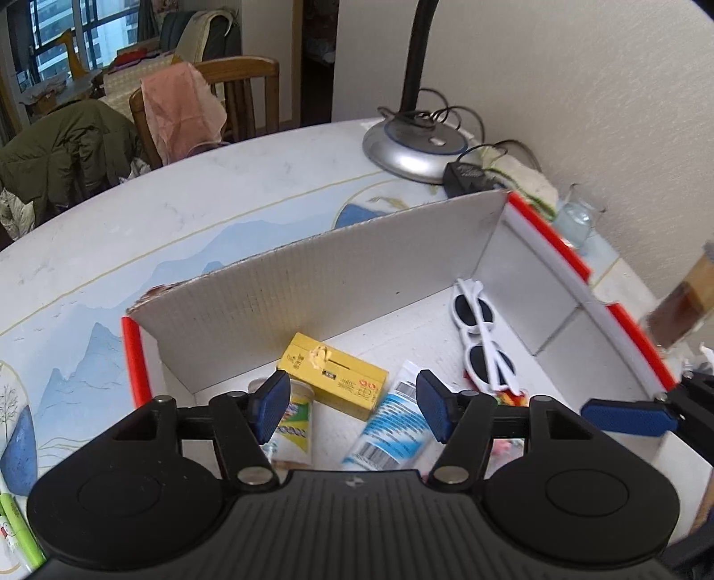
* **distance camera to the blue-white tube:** 8.2 inches
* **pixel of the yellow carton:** 333,377
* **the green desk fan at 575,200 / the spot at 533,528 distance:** Green desk fan not visible
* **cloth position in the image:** 521,178
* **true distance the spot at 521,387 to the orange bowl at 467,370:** No orange bowl visible
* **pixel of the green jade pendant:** No green jade pendant in this image
